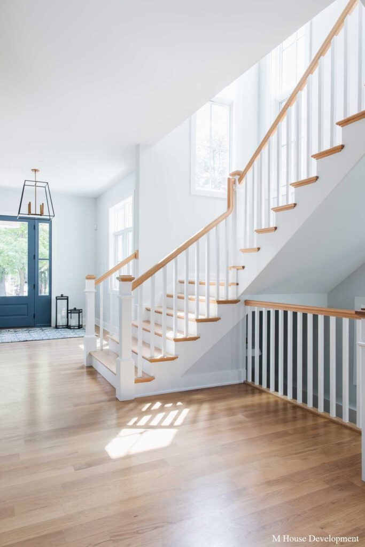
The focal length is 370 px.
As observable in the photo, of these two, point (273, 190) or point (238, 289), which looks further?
point (273, 190)

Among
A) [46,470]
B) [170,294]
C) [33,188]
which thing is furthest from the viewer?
[33,188]

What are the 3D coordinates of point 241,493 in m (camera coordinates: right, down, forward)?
(0.30, 1.14, 1.91)

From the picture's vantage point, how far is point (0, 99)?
3.56 metres

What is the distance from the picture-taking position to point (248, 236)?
3576 mm

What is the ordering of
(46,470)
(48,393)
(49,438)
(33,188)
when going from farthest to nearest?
(33,188), (48,393), (49,438), (46,470)

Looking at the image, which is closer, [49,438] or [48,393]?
[49,438]

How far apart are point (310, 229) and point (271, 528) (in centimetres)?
210

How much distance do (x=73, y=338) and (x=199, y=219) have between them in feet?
10.0

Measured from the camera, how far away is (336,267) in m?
3.88

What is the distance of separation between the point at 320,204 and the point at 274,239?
21.6 inches

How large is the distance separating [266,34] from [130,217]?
412 cm

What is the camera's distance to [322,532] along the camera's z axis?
162cm

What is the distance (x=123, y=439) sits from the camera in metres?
2.54

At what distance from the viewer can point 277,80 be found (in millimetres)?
5383

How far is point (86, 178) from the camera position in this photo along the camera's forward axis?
21.4ft

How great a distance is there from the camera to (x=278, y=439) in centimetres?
254

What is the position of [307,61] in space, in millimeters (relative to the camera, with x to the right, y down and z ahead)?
(1594, -2713, 4734)

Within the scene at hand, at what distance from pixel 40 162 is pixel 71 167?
47cm

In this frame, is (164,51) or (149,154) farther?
(149,154)

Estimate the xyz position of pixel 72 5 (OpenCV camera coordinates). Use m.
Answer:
(-0.69, -1.69, 2.33)

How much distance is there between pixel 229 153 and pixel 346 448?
14.1 feet

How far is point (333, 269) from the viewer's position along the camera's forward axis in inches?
154
